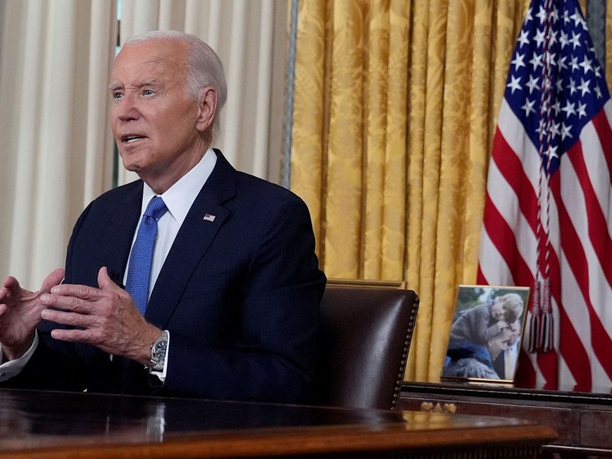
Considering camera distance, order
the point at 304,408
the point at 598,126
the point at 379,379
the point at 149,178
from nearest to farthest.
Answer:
1. the point at 304,408
2. the point at 379,379
3. the point at 149,178
4. the point at 598,126

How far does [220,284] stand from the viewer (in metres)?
2.17

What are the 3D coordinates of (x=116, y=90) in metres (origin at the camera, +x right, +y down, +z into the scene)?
(-0.49, -0.36, 2.57)

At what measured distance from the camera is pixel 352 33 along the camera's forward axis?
4.16 m

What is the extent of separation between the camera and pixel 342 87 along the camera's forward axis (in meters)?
4.15

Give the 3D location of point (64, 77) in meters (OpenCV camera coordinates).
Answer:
(-0.93, -0.59, 3.82)

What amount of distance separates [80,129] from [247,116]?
2.56 feet

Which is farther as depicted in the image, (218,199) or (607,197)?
(607,197)

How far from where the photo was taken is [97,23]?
12.8 ft

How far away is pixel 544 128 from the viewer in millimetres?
3792

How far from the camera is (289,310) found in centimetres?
210

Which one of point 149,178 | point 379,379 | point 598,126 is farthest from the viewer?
point 598,126

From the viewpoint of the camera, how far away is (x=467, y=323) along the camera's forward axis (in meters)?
3.58

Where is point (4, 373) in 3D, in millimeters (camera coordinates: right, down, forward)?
(-655, 313, 2152)

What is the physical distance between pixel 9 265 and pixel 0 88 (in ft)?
2.21

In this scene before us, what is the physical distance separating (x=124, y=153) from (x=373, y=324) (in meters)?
0.80

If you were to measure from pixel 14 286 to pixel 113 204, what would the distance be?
640 millimetres

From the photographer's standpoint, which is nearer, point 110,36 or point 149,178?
point 149,178

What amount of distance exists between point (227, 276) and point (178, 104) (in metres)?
0.55

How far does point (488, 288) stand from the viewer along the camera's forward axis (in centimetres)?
363

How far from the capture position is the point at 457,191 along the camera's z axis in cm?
397

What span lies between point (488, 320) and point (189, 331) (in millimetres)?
1675

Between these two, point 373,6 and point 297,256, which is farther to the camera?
point 373,6
